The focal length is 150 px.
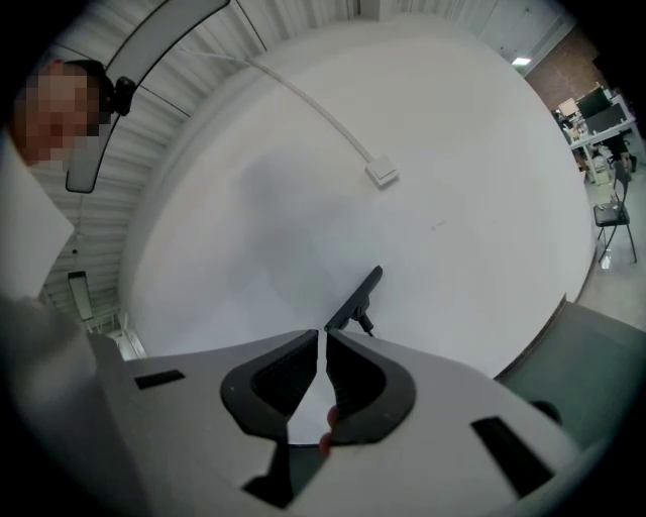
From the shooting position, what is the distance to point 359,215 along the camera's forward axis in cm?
52.7

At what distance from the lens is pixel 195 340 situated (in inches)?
30.34

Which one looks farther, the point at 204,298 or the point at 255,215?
the point at 204,298

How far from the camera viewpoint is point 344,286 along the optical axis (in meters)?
0.558

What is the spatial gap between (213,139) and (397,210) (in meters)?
1.012

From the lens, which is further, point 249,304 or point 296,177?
point 249,304

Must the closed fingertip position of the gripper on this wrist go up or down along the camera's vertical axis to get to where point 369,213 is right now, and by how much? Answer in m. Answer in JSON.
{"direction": "up", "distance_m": 0.204}

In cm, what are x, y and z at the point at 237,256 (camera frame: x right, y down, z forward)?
(-38.3, 0.5, 63.3)

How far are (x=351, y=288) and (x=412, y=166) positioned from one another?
51.6 centimetres

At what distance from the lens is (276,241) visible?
592 millimetres

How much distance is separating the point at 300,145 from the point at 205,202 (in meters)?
0.555

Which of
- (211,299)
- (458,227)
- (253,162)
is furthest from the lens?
(211,299)

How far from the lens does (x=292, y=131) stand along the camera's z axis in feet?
1.773

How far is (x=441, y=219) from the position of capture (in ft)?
1.552

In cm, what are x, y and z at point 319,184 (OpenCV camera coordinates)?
(-1.3, -27.0, 54.2)

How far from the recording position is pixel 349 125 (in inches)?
19.56

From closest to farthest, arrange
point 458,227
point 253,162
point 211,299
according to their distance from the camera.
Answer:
point 458,227 < point 253,162 < point 211,299

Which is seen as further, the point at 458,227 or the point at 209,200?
the point at 209,200

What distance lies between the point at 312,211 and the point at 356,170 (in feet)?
0.746

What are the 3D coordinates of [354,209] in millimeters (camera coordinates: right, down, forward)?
(114, -167, 529)

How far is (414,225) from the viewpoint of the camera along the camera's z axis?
49.5 cm

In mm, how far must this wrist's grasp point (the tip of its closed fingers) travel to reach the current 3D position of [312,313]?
518

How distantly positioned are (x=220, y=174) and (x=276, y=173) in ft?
1.073

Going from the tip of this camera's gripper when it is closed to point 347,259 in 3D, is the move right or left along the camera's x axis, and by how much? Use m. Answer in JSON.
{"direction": "right", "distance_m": 0.097}

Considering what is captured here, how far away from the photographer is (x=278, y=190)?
0.573 meters

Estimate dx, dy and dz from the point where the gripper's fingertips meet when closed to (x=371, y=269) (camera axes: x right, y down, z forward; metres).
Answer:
(0.184, -0.005, 0.429)

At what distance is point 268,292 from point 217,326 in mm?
437
